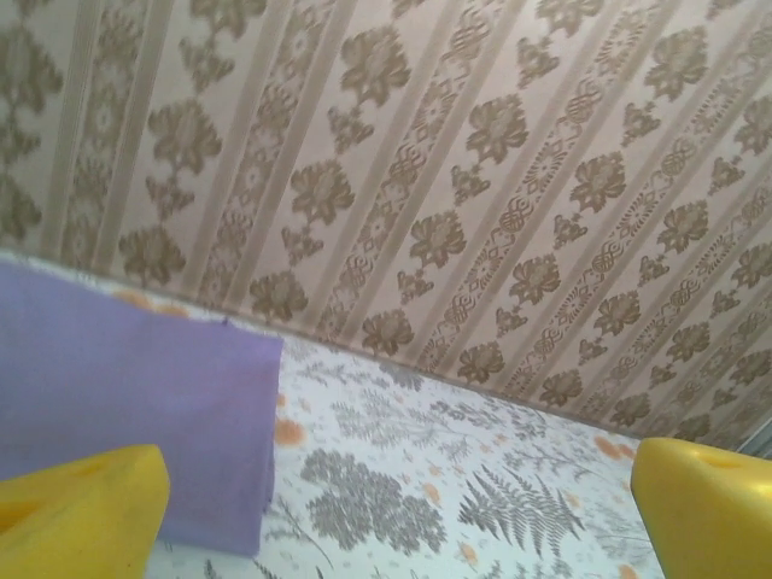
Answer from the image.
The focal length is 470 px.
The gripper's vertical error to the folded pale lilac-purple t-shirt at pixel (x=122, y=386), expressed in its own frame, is 0.145 m down.
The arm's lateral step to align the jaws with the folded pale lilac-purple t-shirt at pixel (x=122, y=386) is 0.203 m to the left.
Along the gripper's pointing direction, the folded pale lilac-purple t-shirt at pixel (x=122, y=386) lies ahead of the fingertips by 0.212 m.
